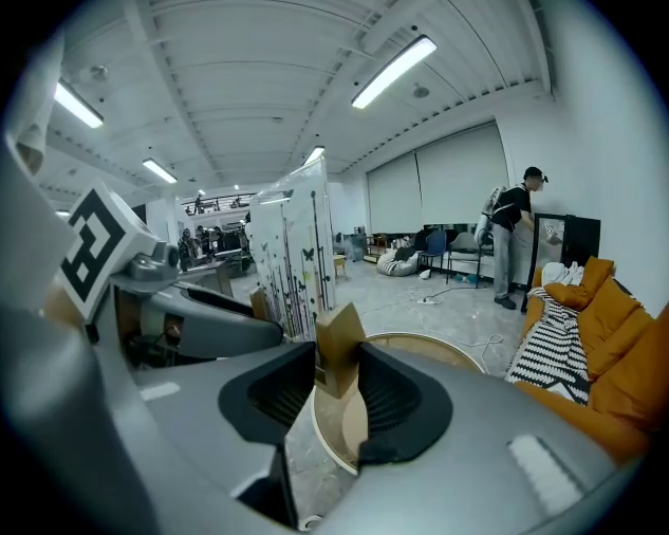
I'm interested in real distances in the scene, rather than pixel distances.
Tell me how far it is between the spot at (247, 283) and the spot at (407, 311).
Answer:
Close to 317 centimeters.
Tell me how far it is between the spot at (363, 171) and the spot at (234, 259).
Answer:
Close to 429 centimeters.
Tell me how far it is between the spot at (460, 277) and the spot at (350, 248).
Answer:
Close to 288 centimeters.
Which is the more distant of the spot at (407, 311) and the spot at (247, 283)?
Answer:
That would be the spot at (247, 283).
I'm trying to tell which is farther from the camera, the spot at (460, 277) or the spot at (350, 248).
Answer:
The spot at (350, 248) sits farther back.
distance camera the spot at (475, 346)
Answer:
Roughly 90 centimeters from the viewpoint.
